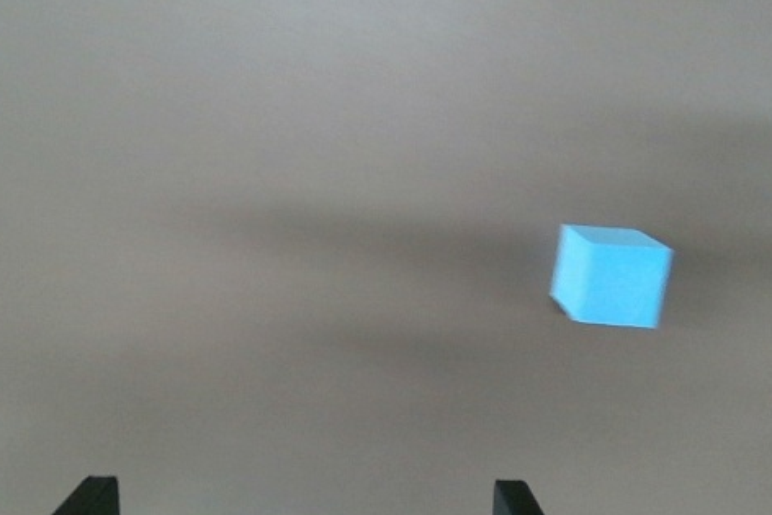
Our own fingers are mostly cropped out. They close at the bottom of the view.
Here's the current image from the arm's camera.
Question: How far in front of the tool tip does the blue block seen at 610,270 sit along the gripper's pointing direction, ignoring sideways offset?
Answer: Roughly 27.4 centimeters

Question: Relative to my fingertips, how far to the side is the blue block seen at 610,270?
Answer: Right by 19.0 centimeters

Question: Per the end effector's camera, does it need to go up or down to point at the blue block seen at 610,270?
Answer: Up

